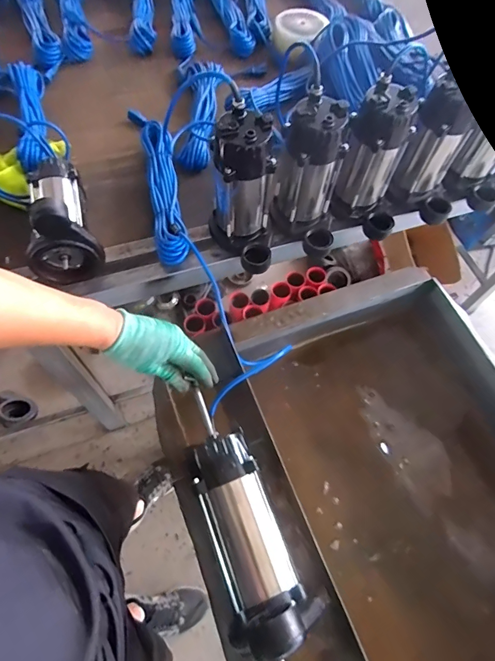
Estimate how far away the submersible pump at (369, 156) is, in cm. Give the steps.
Edges: (399, 85), (339, 220)
Real size ≈ 27.6 cm
Size in the image = sqrt((399 - 339)^2 + (220 - 85)^2) = 148 px
Focal length ≈ 390 px
Distance = focal length * real size / size in the image = 390 * 27.6 / 148 = 72.7 cm
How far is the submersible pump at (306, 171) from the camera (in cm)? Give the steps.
Edges: (320, 86), (293, 239)
Real size ≈ 27.5 cm
Size in the image = sqrt((320 - 293)^2 + (239 - 86)^2) = 155 px
Distance = focal length * real size / size in the image = 390 * 27.5 / 155 = 69.2 cm
